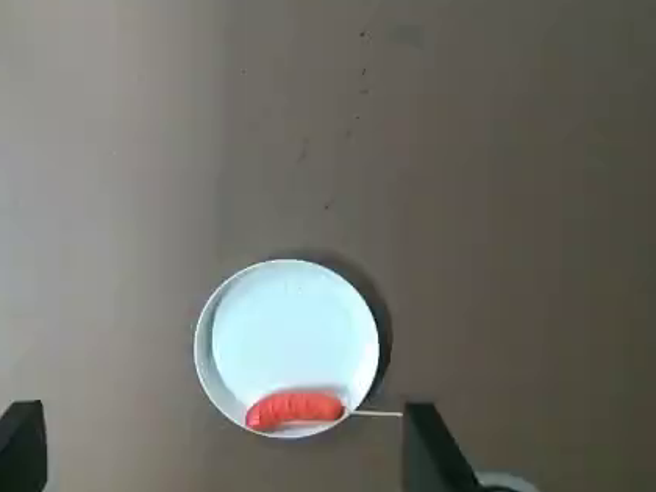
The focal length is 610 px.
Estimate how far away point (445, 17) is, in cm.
58.5
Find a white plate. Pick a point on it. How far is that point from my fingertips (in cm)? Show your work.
Where the fingertips would meet: at (228, 408), depth ≈ 15.6 cm
White plate: at (285, 325), depth ≈ 61.2 cm
Forward = object depth - fingertip depth = 61.2 - 15.6 = 45.6 cm
Right of the fingertips ≈ 3.2 cm
Down from the fingertips ≈ 7.6 cm
Straight-line distance = sqrt(forward^2 + right^2 + down^2) = sqrt(45.6^2 + 3.2^2 + 7.6^2) = 46.3 cm
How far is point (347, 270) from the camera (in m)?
0.609
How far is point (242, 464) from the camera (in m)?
0.630
